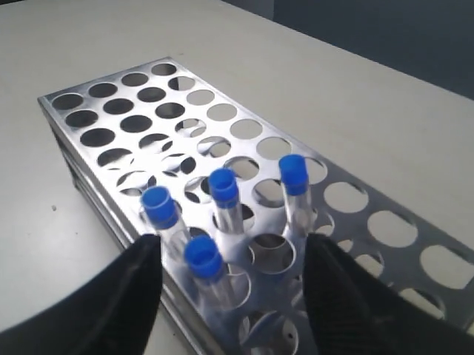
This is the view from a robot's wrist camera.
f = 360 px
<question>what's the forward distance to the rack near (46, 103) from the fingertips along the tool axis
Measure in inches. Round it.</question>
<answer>6</answer>
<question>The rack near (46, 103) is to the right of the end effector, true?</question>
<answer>no</answer>
